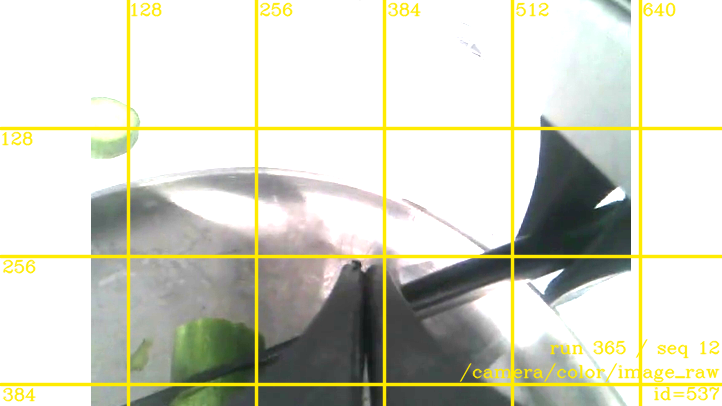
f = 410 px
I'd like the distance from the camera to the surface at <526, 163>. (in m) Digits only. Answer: 0.250
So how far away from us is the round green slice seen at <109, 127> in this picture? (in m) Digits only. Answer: 0.176
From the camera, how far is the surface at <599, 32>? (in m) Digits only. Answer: 0.058
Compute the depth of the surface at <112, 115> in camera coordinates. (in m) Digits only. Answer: 0.180
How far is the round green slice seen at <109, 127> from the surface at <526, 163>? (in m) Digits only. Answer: 0.218
